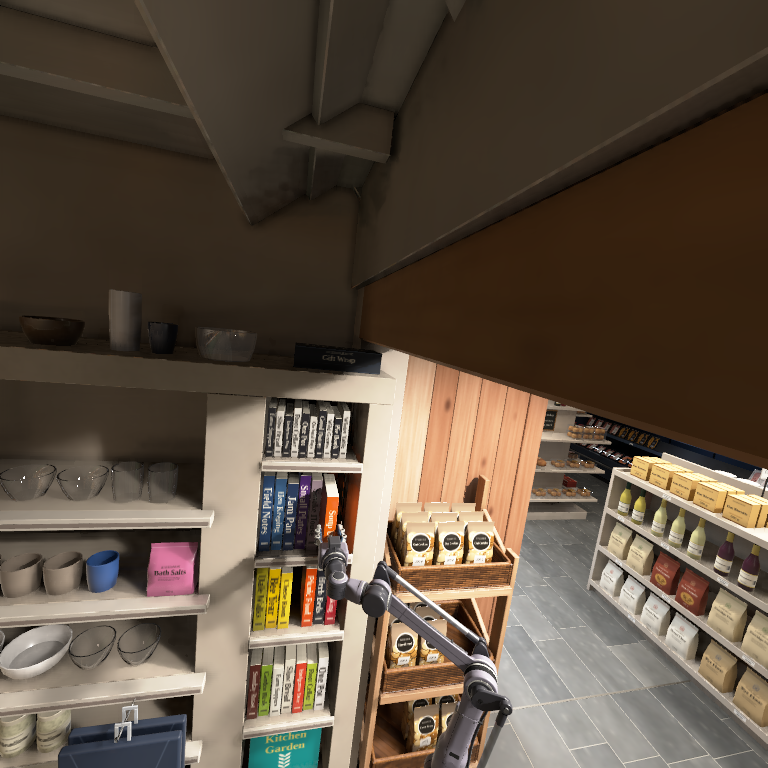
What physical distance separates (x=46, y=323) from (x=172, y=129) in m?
0.675

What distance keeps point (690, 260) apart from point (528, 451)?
1.915 m

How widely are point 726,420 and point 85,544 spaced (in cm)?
174.1

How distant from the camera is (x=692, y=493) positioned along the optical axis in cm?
263.2

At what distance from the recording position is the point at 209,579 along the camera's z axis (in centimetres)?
112.5

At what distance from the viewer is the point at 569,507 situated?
4749 mm

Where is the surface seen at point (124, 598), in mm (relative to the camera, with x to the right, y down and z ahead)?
(-767, 634, 1078)

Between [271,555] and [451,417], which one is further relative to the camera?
[451,417]

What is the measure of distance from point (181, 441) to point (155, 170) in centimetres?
96.1

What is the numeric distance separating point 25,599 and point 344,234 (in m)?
1.529

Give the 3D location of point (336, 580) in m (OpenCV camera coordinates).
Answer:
(-0.114, 0.470, 0.872)

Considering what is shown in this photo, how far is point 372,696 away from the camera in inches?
60.42

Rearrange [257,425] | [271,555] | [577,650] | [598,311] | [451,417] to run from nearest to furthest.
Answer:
1. [598,311]
2. [257,425]
3. [271,555]
4. [451,417]
5. [577,650]

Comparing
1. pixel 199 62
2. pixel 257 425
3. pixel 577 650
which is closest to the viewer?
pixel 199 62

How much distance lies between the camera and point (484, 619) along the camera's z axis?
83.12 inches

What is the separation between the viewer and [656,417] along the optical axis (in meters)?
0.225

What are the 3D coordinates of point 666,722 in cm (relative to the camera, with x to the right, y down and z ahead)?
(167.9, 201.2, 216.5)

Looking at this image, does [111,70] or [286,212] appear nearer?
[111,70]

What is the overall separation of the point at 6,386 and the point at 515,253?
1.642 metres

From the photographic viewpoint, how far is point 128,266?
1.286 m

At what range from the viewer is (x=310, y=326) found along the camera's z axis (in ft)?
4.798

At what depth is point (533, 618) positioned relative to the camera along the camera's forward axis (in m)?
2.870

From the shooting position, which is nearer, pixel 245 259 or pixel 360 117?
pixel 360 117
